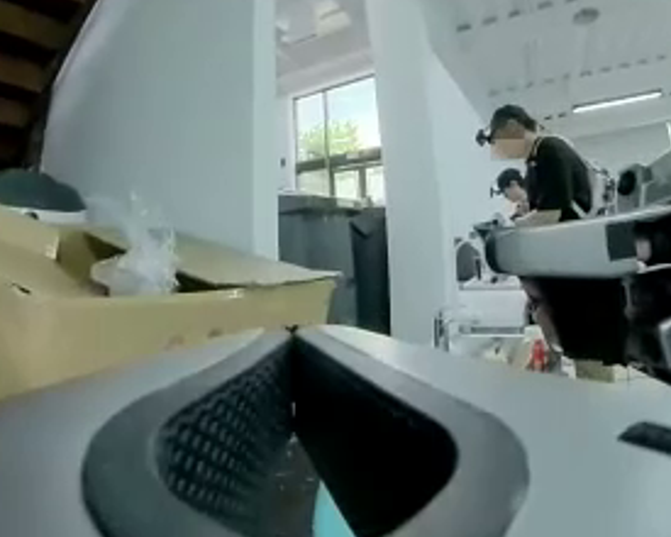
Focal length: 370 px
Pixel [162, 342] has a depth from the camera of 0.431 meters.
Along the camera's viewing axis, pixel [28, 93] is 1.386 meters out.
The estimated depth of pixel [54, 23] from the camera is 1.157 meters.
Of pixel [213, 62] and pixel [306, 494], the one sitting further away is pixel [213, 62].
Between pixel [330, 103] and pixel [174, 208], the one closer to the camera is pixel [174, 208].
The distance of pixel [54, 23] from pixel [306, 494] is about 2.021 meters.
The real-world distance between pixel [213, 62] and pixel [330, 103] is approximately 2.980 meters.
